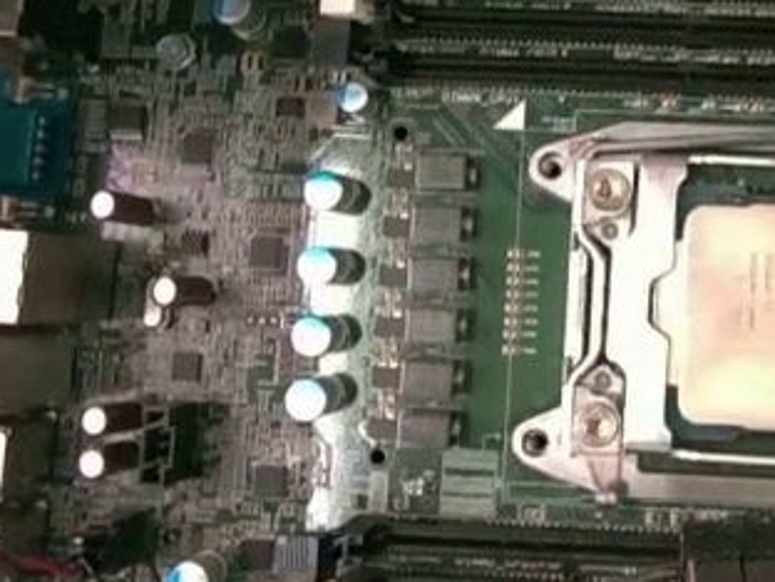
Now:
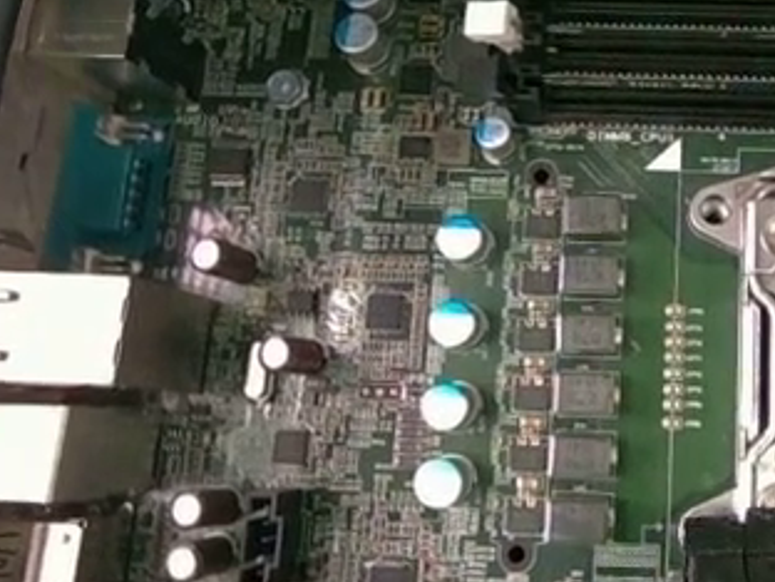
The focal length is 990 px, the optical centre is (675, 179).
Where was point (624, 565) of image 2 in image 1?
[468, 467]
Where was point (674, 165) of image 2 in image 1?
[518, 124]
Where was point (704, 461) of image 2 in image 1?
[536, 383]
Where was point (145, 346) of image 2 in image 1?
[53, 285]
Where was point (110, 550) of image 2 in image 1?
[37, 450]
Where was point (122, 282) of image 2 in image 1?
[21, 235]
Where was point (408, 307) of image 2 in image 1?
[286, 248]
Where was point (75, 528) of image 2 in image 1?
[0, 435]
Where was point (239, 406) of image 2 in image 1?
[143, 331]
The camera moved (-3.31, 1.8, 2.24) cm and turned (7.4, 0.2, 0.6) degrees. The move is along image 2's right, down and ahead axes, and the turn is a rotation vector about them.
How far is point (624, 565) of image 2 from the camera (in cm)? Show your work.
Same point in image 1: (468, 467)
Lens distortion: small
Corrected for the turn = (468, 467) rotated by (-7.4, -0.2, -0.6) degrees = (458, 615)
Parallax in x = 458 - 624 = -166 px
Pixels from centre = 458 - 675 = -217 px
Depth = (focal length * move right - pixels from centre * move ahead) / parallax = (990 * (-3.31) - (-217) * 2.24) / (-166) = (-3276.9 - (-486.08)) / (-166) = -2790.82 / (-166) = 16.8 cm
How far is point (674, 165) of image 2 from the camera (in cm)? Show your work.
Same point in image 1: (518, 124)
Lens distortion: small
Corrected for the turn = (518, 124) rotated by (-7.4, -0.2, -0.6) degrees = (514, 254)
Parallax in x = 514 - 674 = -160 px
Pixels from centre = 514 - 675 = -161 px
Depth = (focal length * move right - pixels from centre * move ahead) / parallax = (990 * (-3.31) - (-161) * 2.24) / (-160) = (-3276.9 - (-360.64)) / (-160) = -2916.26 / (-160) = 18.2 cm
